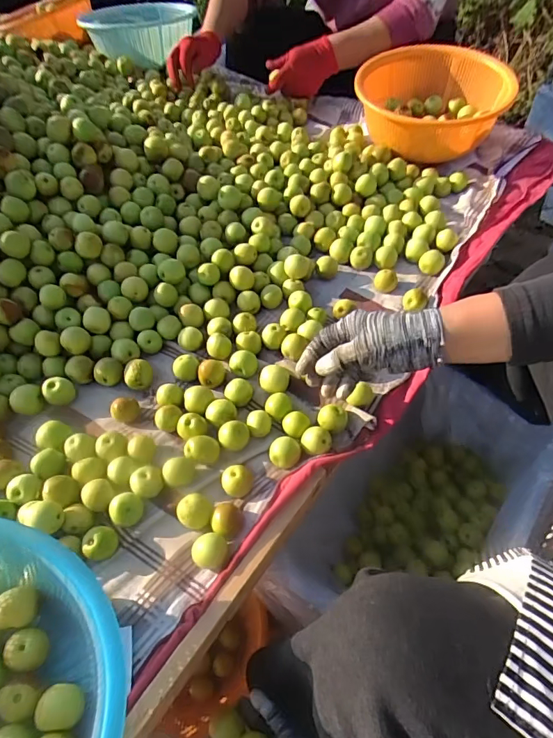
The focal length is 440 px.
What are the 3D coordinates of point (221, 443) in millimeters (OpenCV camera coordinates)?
(-60, 83, 475)

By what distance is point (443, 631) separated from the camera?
0.262 metres

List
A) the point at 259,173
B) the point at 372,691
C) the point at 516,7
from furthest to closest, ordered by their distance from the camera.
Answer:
the point at 516,7, the point at 259,173, the point at 372,691

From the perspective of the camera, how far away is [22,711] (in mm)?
320

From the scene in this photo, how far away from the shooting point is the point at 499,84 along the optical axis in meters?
0.920

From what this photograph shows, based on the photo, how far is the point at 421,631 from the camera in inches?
10.24

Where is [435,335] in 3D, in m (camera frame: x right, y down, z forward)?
(0.138, -0.028, 0.386)

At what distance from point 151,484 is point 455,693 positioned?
31.8 cm

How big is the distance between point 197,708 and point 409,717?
463 mm

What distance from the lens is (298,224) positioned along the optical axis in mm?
715

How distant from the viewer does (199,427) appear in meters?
0.483

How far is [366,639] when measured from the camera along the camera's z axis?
0.881 feet

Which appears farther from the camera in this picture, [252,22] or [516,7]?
[516,7]

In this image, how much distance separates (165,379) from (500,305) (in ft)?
1.263

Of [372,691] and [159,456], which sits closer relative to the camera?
[372,691]

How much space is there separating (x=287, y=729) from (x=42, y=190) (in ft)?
2.298

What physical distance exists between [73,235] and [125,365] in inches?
7.60

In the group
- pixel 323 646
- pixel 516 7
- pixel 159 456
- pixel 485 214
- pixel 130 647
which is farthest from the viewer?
pixel 516 7

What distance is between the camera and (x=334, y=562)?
25.98 inches

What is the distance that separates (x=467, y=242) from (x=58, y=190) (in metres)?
0.571

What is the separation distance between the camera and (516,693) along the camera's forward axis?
0.245 m

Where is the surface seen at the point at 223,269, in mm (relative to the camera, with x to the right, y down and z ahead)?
(-73, -136, 633)

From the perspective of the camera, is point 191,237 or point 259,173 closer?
point 191,237
